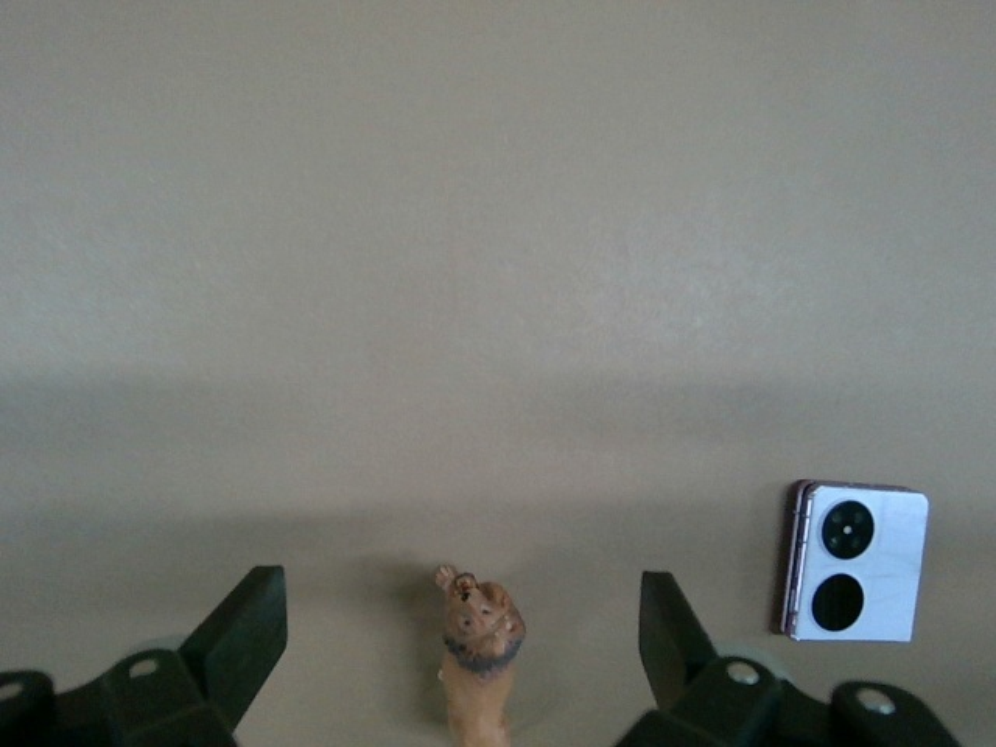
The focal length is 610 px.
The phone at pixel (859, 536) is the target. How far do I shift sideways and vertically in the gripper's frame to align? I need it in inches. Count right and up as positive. (+7.9, -1.4)
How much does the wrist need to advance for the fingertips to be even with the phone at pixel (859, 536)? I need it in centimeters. 15.5
